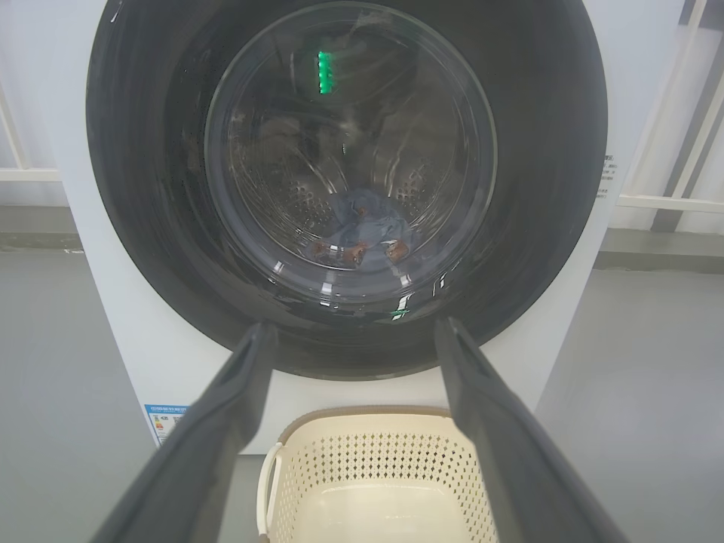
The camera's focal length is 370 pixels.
Between the spot at pixel <137, 372> and the spot at pixel <582, 26>, which is nearer the lens?
a. the spot at pixel <582, 26> b. the spot at pixel <137, 372>
Answer:
a. the spot at pixel <582, 26>
depth from camera for the spot at pixel <657, 391>
a. 142.9cm b. 77.5cm
Answer:
b. 77.5cm
What's the camera depth reading for the spot at pixel <50, 292>?
a. 101.2cm b. 147.9cm c. 215.9cm d. 69.3cm
Answer:
a. 101.2cm
Give the depth of the spot at pixel <544, 92> relative to the camera.
a. 128.1cm b. 51.5cm c. 81.3cm d. 32.7cm
Answer:
d. 32.7cm
Checking: how far is the spot at pixel <87, 340> from my camera right now?
a. 58.4cm b. 84.2cm
Answer:
b. 84.2cm
Estimate, in the real 3D scene, the distance from the spot at pixel <657, 391> to the spot at pixel <498, 71>.
a. 140.2cm b. 83.0cm
Answer:
b. 83.0cm
